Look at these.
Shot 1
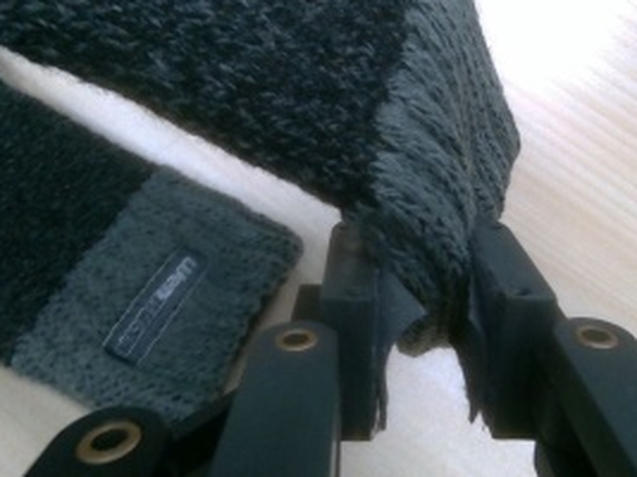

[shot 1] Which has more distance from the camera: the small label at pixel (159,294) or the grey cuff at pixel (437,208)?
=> small label
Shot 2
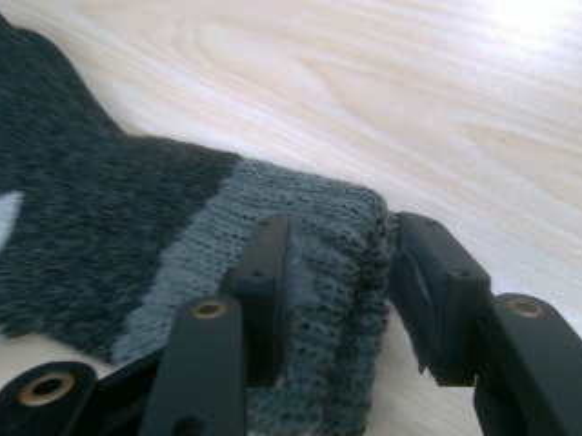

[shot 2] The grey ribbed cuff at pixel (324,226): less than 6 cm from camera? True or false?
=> false
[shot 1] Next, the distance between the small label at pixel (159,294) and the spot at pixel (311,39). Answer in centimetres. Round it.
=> 12
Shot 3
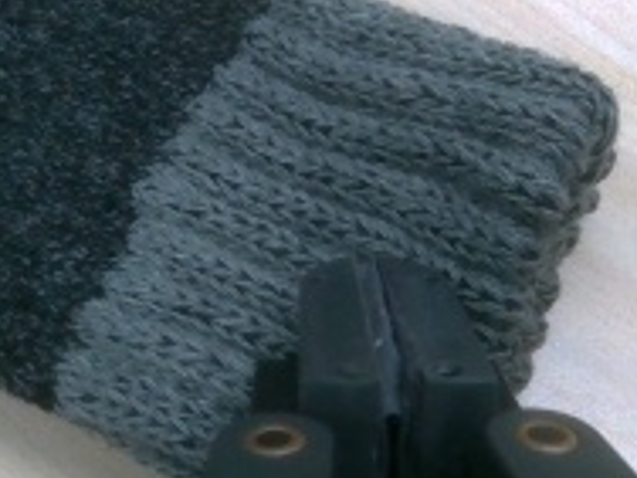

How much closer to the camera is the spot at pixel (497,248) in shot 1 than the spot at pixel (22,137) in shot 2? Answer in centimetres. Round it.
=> 10
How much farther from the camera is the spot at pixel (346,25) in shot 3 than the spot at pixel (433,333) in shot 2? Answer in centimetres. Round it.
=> 3
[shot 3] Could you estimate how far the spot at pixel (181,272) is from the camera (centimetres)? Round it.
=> 9
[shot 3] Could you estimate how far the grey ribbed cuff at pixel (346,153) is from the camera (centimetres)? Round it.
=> 10
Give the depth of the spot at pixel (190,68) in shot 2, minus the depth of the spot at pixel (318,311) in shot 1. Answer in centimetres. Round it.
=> 12
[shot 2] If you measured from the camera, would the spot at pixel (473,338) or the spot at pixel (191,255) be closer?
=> spot at pixel (473,338)
